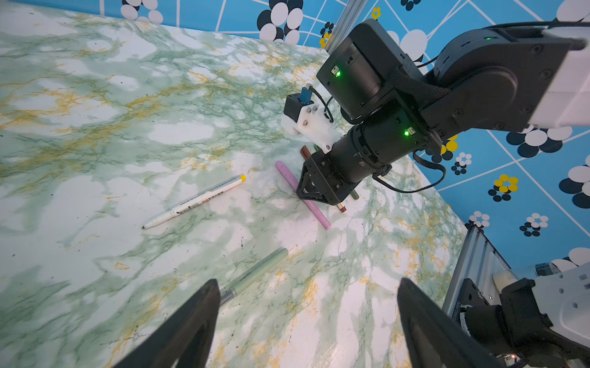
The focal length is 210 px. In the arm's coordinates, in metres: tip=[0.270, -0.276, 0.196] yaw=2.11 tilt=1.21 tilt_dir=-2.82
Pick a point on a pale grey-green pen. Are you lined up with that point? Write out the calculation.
Pale grey-green pen: at (254, 274)
Spot straight below the gripper: (223, 325)
Gap right in the image ≈ 0.023 m
Gap up in the image ≈ 0.047 m
Image right, in the arm's axes = (cos(yaw), sin(yaw)) = (cos(2.11), sin(2.11)) = (-0.513, 0.858)
Image up, in the arm's axes = (-sin(yaw), cos(yaw)) = (-0.858, -0.513)
Move = gap right · image right + gap up · image up = 0.023 · (-0.513, 0.858) + 0.047 · (-0.858, -0.513) = (-0.052, -0.004) m
Target = tip + move = (0.270, -0.276) + (-0.052, -0.004) = (0.218, -0.280) m
Length of the move = √((-0.052)² + (-0.004)²) = 0.052 m
Lined up (within 0.02 m)? 0.052 ≥ 0.02, so no
